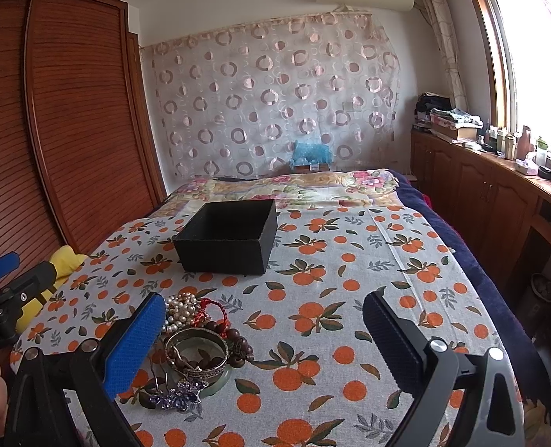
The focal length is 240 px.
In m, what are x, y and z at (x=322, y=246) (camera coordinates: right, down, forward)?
(0.073, 0.036, 0.363)

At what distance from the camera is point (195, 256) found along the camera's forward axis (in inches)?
12.59

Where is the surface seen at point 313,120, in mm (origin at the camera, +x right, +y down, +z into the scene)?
(344, -916, 1987)

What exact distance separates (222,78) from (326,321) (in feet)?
7.141

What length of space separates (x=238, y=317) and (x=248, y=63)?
2126 millimetres

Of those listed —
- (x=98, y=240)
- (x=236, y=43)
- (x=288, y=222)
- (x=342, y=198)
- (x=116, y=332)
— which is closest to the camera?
(x=116, y=332)

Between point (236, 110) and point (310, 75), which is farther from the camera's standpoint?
point (236, 110)

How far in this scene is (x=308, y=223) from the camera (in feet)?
1.410

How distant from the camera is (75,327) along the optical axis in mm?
233

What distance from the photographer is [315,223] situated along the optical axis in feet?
1.402

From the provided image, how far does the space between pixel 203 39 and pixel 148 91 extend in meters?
0.752

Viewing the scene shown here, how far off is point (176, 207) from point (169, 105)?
136.8 centimetres

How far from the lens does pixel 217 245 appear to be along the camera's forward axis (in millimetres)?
304

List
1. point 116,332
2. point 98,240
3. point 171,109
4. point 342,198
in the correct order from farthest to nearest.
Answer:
point 171,109 > point 342,198 > point 98,240 > point 116,332

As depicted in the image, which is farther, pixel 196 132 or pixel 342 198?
pixel 196 132

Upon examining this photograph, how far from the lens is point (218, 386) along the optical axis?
174mm

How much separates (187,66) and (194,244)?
2.192 m

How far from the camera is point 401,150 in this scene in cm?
196.2

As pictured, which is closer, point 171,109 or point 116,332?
point 116,332

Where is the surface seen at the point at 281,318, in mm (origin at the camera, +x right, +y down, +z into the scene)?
(7, 105, 251)

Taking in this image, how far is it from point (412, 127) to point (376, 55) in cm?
73.7

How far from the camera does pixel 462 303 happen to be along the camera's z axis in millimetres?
217

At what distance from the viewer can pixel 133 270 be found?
0.352 meters
